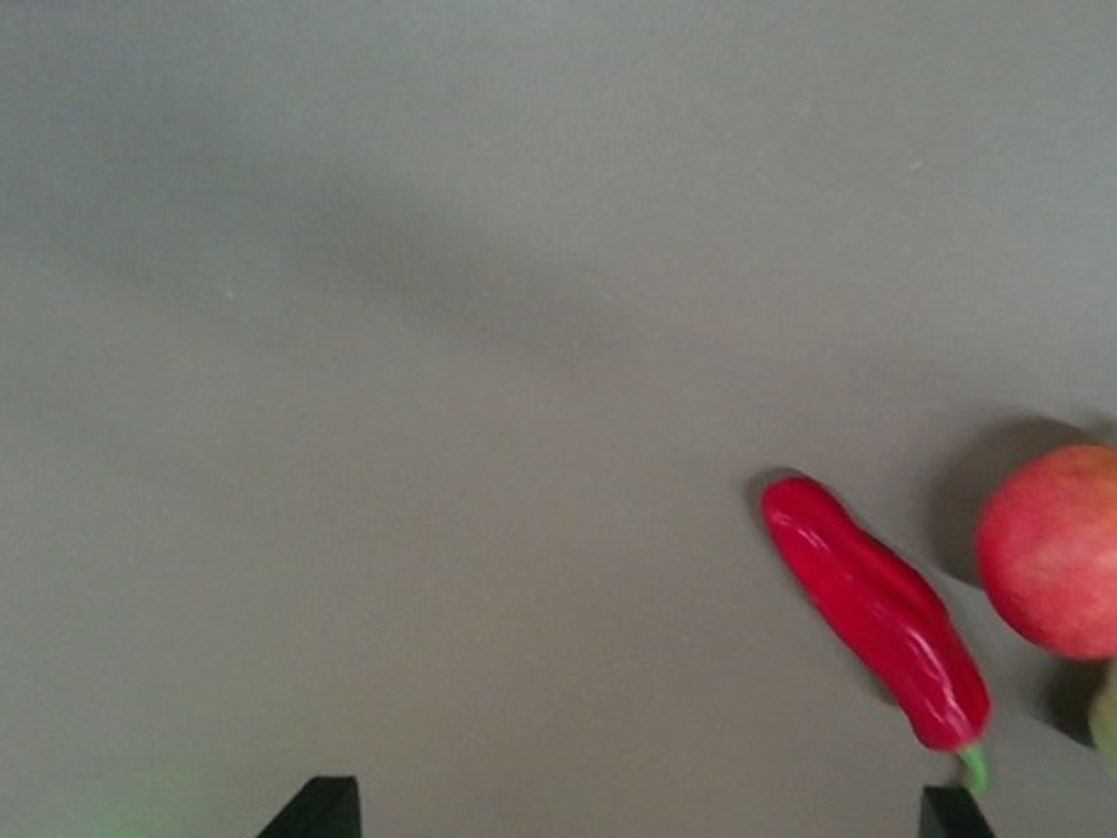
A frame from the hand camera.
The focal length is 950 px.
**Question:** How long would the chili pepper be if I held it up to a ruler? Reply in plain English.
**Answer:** Physically, the chili pepper is about 13.3 cm in length.

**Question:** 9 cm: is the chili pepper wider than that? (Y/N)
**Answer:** N

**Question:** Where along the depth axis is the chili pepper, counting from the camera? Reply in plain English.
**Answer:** The chili pepper is at a depth of 37.8 cm.

